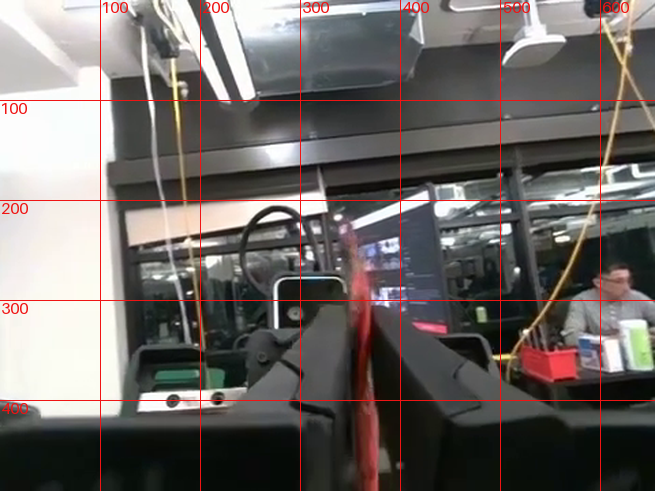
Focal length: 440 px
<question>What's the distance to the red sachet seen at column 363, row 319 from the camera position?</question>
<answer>0.10 m.</answer>
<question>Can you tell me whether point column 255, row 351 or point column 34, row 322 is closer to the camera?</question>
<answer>Point column 255, row 351.</answer>
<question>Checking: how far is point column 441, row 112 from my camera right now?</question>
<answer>3.50 m.</answer>
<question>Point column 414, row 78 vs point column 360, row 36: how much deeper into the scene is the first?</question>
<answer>0.83 m.</answer>
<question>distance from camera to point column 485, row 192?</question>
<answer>3.58 m.</answer>
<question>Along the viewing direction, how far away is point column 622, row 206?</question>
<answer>3.48 m.</answer>
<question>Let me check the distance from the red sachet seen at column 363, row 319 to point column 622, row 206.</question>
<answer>4.12 m.</answer>
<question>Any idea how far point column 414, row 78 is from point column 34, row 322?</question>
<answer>3.38 m.</answer>
